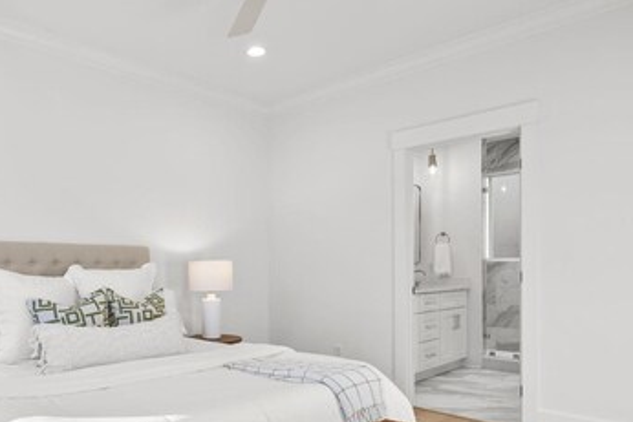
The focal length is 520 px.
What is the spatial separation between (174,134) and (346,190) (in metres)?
1.49

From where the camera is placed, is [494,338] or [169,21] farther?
[494,338]

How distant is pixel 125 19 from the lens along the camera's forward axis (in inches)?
126

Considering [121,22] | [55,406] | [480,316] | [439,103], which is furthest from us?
[480,316]

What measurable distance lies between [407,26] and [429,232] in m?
3.11

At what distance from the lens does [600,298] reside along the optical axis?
3.33 m

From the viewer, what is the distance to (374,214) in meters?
4.32

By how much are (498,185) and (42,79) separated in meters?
4.95

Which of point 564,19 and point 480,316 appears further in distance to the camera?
point 480,316

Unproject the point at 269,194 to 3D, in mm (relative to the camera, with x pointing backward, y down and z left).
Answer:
(-5026, -144, 475)

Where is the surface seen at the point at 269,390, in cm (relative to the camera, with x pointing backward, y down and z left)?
(-192, 69, 18)

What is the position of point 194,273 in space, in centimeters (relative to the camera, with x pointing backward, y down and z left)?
(-385, 48, 94)

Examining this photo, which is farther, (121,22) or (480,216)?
(480,216)

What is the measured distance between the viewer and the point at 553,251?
3.50 m

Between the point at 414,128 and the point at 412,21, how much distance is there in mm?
820

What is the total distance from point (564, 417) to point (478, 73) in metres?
2.28

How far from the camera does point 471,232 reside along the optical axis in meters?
6.10

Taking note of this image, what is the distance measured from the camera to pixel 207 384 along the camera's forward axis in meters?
1.98

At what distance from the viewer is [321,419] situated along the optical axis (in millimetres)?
1922

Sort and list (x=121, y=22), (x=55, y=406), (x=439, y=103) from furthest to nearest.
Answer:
(x=439, y=103) → (x=121, y=22) → (x=55, y=406)

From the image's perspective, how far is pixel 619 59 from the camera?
343 cm

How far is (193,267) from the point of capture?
3866 mm

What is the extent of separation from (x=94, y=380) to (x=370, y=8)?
2.66m
